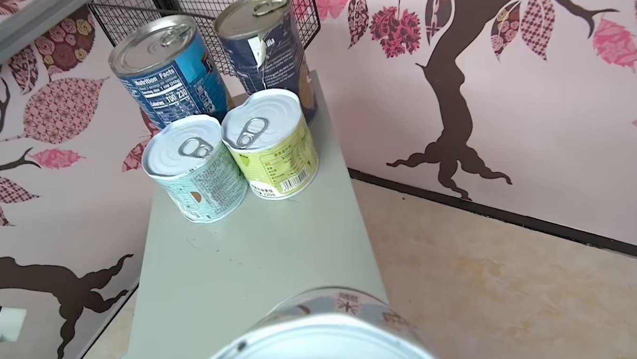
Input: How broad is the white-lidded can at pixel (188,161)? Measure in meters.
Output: Maybe 0.062 meters.
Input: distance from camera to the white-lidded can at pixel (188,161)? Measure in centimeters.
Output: Roughly 27.2 centimeters.
